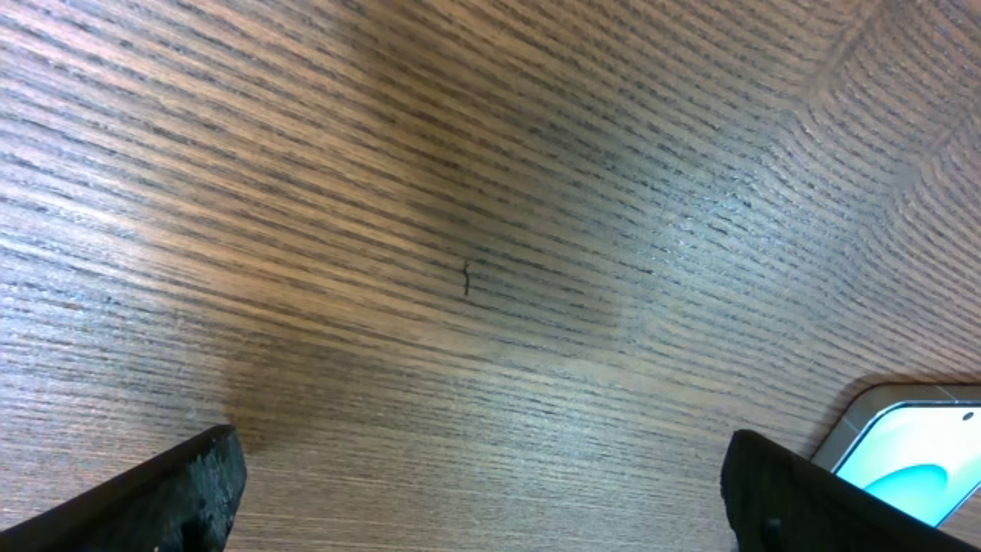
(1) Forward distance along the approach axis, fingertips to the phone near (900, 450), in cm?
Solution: 3.7 cm.
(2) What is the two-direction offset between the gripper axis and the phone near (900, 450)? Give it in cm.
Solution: Right by 12.1 cm, down by 3.7 cm.
